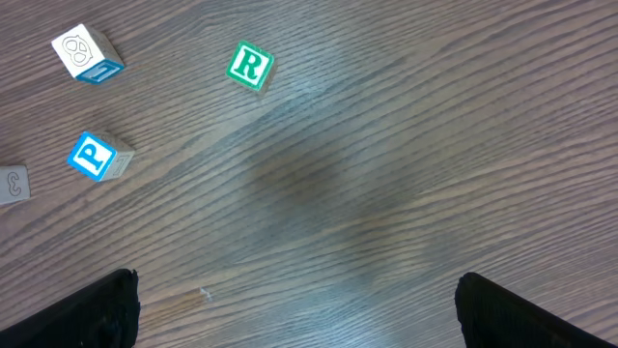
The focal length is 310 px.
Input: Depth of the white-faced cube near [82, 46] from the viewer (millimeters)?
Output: 232mm.
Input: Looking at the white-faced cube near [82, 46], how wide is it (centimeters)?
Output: 3.7cm.
